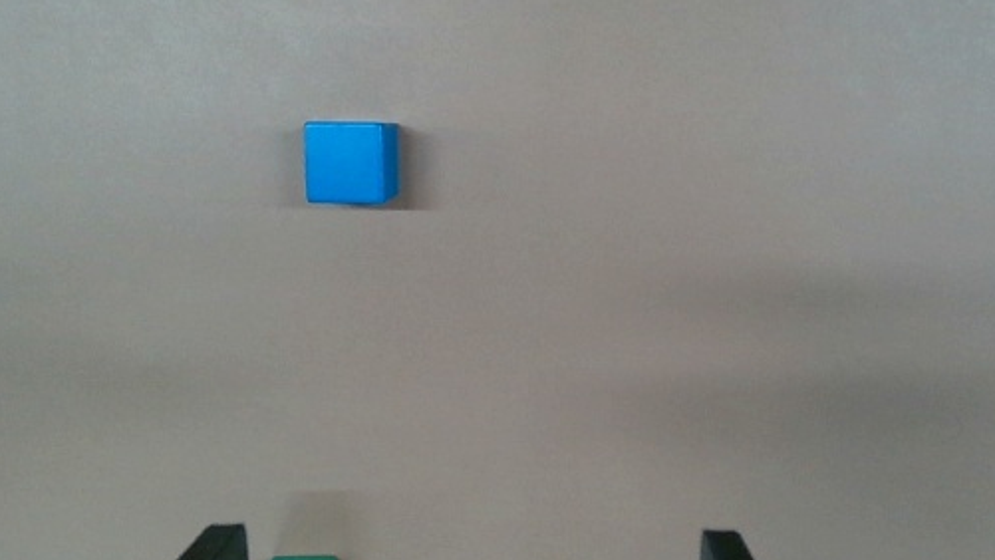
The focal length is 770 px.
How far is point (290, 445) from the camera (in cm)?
56.4
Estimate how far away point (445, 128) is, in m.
0.518
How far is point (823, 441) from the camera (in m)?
0.562
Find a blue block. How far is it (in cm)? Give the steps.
Pixel: (354, 155)
Opposite edges: (351, 122), (351, 203)
Span in pixels = 203 - 122 = 81 px
True span ≈ 5.0 cm
Distance from the camera = focal length · true span / span in pixels = 770 · 5.0 / 81 = 47.5 cm
